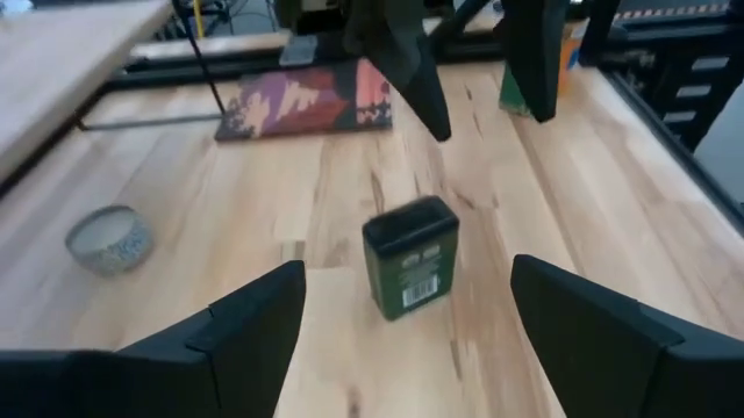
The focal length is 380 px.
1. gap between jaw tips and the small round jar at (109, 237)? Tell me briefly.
12.2 inches from the fingertips.
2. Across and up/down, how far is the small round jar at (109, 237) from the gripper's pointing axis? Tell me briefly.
Move the gripper 9.2 inches left and 2.8 inches down.
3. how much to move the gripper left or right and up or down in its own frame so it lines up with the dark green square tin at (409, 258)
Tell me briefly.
Move 0.4 inches right and 2.0 inches down.
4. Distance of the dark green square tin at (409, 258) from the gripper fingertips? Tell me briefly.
It measures 4.9 inches.
